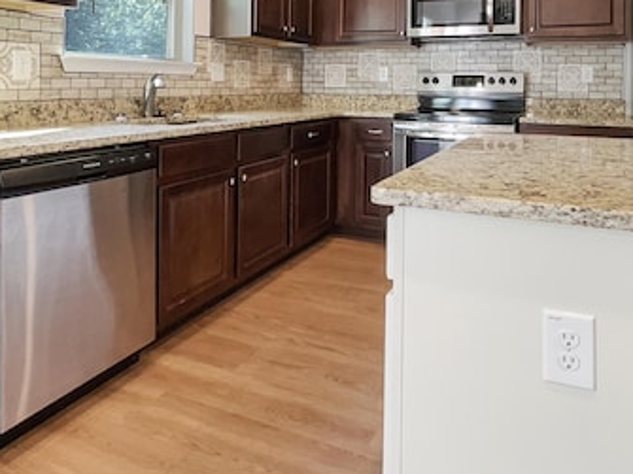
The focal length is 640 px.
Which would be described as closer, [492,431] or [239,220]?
[492,431]

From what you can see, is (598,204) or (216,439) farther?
(216,439)

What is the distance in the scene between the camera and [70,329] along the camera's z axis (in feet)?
7.13

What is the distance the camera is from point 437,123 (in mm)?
4216

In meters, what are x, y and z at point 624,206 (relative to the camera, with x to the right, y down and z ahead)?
(0.45, -0.04, 0.91)

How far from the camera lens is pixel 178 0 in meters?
3.87

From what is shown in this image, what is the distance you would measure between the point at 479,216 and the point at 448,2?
3.74 meters

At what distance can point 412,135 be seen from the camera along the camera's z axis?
14.1 feet

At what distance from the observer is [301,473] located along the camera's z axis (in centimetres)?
185

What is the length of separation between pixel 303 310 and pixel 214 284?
0.46m

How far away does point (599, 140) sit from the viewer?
198 centimetres

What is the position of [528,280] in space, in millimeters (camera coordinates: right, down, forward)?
(340, 70, 1014)

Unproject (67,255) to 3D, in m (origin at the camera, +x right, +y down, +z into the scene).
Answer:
(-0.82, 0.06, 2.13)

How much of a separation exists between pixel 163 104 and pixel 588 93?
284 cm

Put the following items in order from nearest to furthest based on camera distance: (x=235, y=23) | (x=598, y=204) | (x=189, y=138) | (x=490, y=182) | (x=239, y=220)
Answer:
(x=598, y=204) < (x=490, y=182) < (x=189, y=138) < (x=239, y=220) < (x=235, y=23)

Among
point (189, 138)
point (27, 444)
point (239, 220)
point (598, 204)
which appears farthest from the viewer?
point (239, 220)

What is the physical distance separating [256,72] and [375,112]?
0.95 metres

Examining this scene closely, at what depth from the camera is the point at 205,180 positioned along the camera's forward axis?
3003 millimetres

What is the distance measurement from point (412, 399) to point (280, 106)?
4116 millimetres

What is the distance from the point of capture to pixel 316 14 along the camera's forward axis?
4.90 metres

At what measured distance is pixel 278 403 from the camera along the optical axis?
227 cm

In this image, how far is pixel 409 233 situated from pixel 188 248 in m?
1.93
